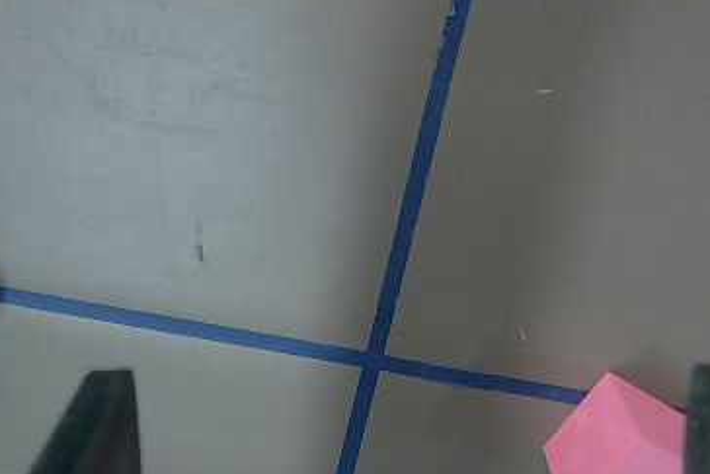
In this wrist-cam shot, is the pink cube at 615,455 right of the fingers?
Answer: yes
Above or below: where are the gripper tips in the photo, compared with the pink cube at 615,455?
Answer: In the photo, the gripper tips are above the pink cube at 615,455.
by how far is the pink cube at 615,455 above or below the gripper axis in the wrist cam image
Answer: Go 163 millimetres down.
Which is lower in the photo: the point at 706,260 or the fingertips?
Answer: In the photo, the fingertips appear lower than the point at 706,260.
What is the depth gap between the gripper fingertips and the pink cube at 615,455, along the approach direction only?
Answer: 267 millimetres forward.
